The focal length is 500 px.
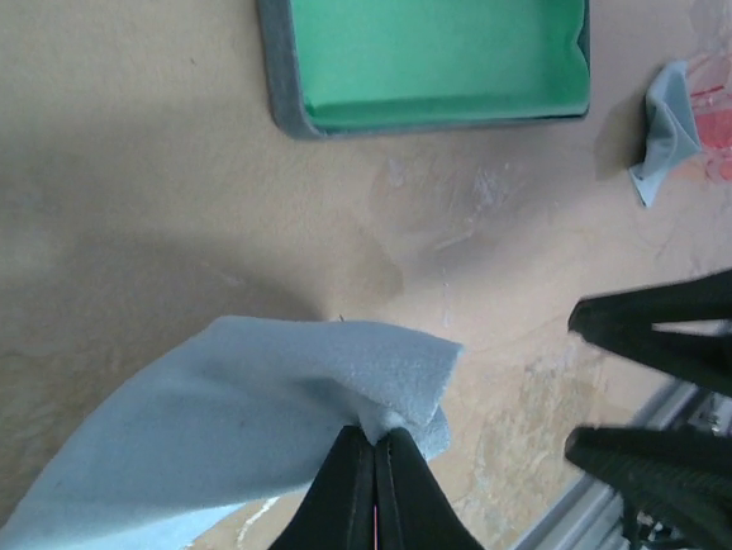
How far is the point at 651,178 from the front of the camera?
0.324m

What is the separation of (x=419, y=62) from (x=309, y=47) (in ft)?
0.158

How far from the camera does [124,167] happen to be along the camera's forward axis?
0.384 ft

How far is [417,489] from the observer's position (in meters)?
0.067

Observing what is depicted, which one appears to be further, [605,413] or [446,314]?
[605,413]

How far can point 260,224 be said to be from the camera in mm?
143

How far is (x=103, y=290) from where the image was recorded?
117 mm

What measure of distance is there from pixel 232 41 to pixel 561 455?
283 mm

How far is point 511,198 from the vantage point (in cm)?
22.6

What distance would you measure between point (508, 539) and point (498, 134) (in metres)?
0.211

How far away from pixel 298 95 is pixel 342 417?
82mm

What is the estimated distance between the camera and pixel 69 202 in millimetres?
110

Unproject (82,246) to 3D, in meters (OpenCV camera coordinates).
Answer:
(-0.065, -0.007, 0.113)

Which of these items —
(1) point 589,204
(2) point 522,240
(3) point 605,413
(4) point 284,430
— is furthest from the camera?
(3) point 605,413

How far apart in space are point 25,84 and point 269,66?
0.058 metres

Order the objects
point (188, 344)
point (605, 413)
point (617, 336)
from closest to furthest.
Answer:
1. point (188, 344)
2. point (617, 336)
3. point (605, 413)

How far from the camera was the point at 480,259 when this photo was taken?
0.216 metres

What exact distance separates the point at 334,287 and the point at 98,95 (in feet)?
0.280

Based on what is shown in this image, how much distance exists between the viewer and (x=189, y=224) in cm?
12.9

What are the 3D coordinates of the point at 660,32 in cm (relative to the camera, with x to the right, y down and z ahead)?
(19.0, -15.7, 31.6)

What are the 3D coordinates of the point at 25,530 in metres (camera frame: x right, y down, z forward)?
(-0.075, 0.056, 0.108)

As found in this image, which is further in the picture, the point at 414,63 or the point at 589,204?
the point at 589,204

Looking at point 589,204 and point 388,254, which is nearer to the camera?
point 388,254
